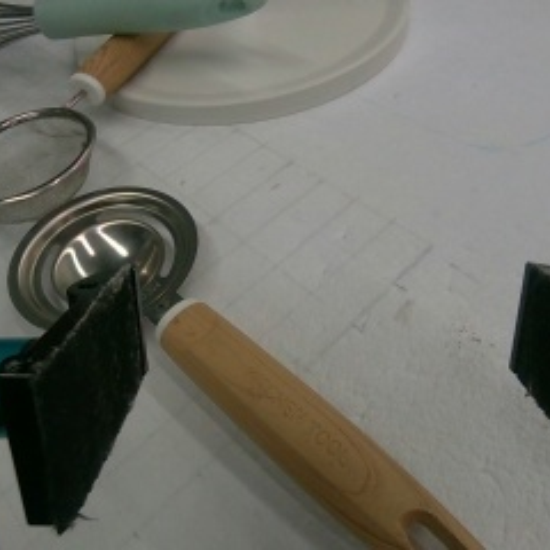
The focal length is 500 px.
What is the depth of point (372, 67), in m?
0.263
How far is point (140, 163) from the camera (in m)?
0.245
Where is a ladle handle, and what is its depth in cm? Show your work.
Pixel: (326, 452)
Edges: (287, 470), (340, 413)
Size in pixels = √((340 − 287)² + (470 − 413)²) = 78 px
Actual size ≈ 2.1 cm
Depth = focal length × actual size ÷ size in pixels = 500 × 2.1 ÷ 78 = 13.5 cm
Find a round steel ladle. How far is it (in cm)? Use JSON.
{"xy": [120, 225], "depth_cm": 20.3}
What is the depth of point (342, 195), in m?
0.216
